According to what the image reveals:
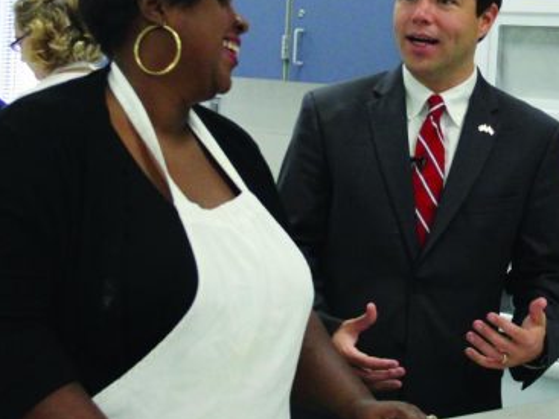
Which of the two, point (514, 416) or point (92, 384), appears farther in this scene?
point (514, 416)

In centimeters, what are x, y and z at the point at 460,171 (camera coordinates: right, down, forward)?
(33, -7, 233)

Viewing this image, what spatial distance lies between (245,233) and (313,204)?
74 centimetres

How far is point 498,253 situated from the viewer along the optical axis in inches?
92.0

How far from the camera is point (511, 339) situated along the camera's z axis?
2073 millimetres

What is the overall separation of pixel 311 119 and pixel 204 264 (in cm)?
87

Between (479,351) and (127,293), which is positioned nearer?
(127,293)

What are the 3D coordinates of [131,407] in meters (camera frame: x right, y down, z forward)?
(-0.18, 0.24, 1.59)

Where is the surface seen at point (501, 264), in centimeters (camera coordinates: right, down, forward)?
(41, 10, 235)

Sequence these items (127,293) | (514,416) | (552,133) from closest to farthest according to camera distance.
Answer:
(127,293) → (514,416) → (552,133)

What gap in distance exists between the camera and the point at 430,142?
7.83 ft

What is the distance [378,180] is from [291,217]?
0.60 ft

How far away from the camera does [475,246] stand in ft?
7.61

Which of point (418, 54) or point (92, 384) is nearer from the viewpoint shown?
point (92, 384)

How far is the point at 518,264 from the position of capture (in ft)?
7.81

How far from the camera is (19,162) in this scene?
1.52 meters

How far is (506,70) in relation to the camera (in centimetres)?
334

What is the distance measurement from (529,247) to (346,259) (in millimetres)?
337

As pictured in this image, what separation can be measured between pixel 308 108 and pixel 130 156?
0.88 meters

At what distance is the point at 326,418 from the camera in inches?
91.5

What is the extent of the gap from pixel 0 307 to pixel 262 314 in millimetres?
339

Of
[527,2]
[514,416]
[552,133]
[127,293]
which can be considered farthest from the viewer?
[527,2]

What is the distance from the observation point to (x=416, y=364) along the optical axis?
2334mm
